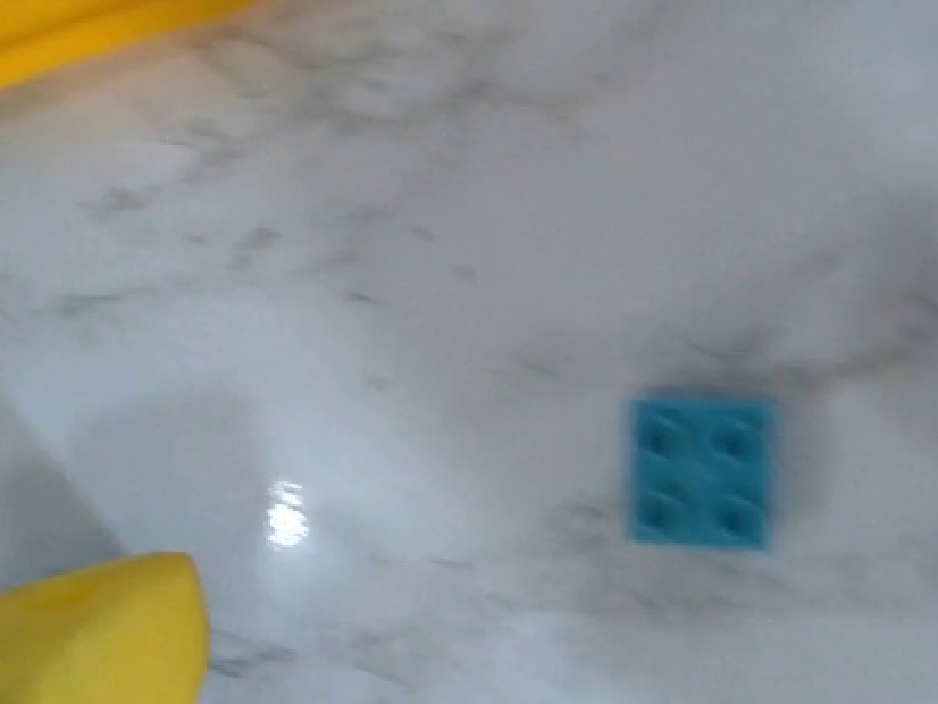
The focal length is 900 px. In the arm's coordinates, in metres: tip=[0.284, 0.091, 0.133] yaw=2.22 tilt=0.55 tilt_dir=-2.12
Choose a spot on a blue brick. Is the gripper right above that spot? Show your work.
Blue brick: pixel (698, 448)
Where the gripper would land: (685, 467)
Offset right in the image ≈ 0.003 m
Offset up in the image ≈ 0.004 m
Image right, in the arm's axes = (cos(yaw), sin(yaw)) = (cos(2.22), sin(2.22)) = (-0.605, 0.797)
Image up, in the arm's axes = (-sin(yaw), cos(yaw)) = (-0.797, -0.605)
Move = offset right × image right + offset up × image up = 0.003 × (-0.605, 0.797) + 0.004 × (-0.797, -0.605) = (-0.005, 0.000) m
Target = tip + move = (0.284, 0.091) + (-0.005, 0.000) = (0.279, 0.091) m
Distance to move = √((-0.005)² + 0.000²) = 0.005 m
Lined up (within 0.02 m)? 0.005 < 0.02, so yes
